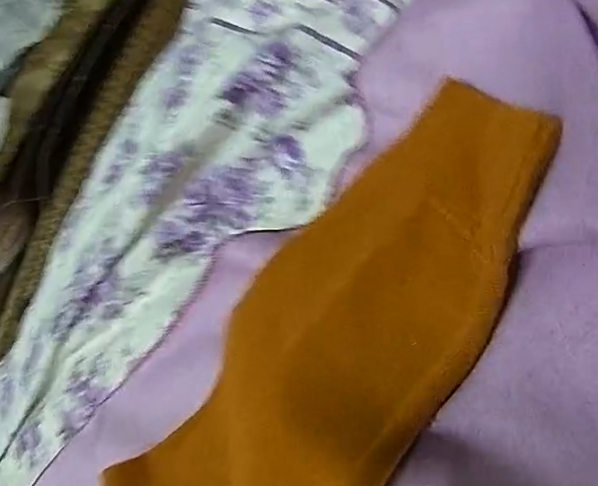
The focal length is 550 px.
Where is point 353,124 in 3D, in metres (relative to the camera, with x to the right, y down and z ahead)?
(0.021, -0.046, 0.212)

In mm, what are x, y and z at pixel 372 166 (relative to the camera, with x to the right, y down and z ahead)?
(25, -27, 192)

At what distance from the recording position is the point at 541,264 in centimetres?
12.6

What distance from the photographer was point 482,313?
137 mm

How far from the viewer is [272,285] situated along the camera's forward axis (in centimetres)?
19.8

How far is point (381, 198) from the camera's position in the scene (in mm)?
180

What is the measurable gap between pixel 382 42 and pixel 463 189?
0.086m

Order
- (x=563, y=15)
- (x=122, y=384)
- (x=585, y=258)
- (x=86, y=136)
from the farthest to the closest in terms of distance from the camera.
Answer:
(x=86, y=136)
(x=122, y=384)
(x=563, y=15)
(x=585, y=258)

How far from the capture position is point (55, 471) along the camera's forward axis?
0.317 m

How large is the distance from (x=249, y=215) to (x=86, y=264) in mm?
154

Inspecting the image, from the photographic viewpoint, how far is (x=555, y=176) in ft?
0.414

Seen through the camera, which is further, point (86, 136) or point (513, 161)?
point (86, 136)

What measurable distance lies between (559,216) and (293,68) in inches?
6.19

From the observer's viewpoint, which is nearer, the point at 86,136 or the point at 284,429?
the point at 284,429

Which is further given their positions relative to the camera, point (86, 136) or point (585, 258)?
point (86, 136)

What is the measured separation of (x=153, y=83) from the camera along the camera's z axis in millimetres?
386

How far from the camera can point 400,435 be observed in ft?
0.464

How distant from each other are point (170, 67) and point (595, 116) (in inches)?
11.96

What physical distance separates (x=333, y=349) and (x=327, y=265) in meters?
0.030

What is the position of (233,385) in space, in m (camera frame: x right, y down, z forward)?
(-0.023, 0.050, 0.189)

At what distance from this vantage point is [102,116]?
0.536m

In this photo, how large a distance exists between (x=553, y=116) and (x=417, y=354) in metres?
0.075

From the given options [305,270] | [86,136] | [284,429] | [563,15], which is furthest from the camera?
[86,136]
